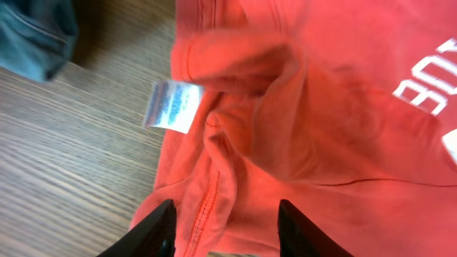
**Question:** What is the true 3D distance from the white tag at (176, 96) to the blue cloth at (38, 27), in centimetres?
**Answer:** 7.7 centimetres.

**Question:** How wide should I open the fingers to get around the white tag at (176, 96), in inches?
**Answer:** 1.3 inches.

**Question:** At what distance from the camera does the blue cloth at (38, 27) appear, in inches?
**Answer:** 4.4 inches.

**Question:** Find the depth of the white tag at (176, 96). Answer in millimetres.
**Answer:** 154 millimetres.

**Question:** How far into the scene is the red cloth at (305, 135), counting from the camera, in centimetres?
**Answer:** 16.2 centimetres.

